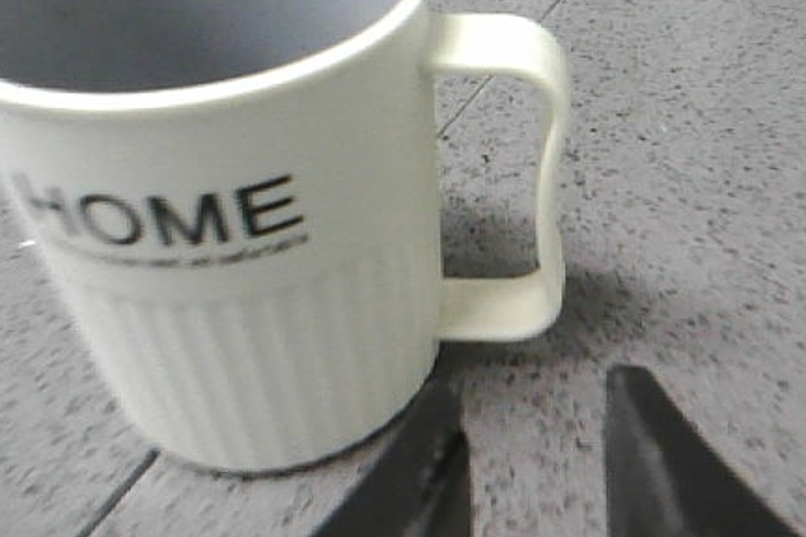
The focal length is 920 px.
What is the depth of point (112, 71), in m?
0.187
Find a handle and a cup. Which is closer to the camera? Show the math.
Handle: pixel (474, 43), depth ≈ 16.1 cm
Cup: pixel (247, 185), depth ≈ 14.1 cm
Depths: 14.1 < 16.1
Closer: cup
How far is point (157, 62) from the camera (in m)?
0.195
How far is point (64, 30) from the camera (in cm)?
17.7
